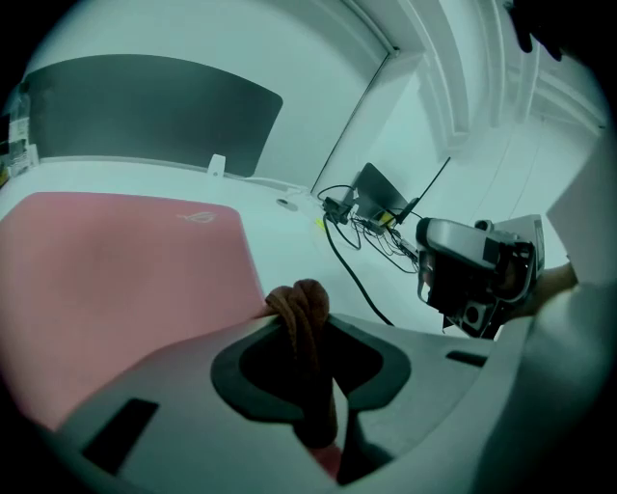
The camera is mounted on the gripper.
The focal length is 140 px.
[request] how far away is point 229,119 from the camera in this shot
[reply] 25.1 cm
[request] Estimate how far from the lens the bunched brown cloth near 302,303 is.
[reply] 9.5 cm
[request] What is the distance between point 356,229 and the bunched brown cloth near 302,303, measured point to point?
[reply] 43.8 cm
[request] What is the depth value of point 187,268?
[reply] 12.1 cm
[request] When you look at this photo, can you tell me which of the two, point 356,229 or point 226,361, is positioned farther away from the camera that took it?
[reply] point 356,229
[request] I'd like the distance from the camera to point 192,270.
[reply] 12.3 cm
[request] does point 317,131 sit further than 30 cm away from the lens
(yes/no)
[reply] yes
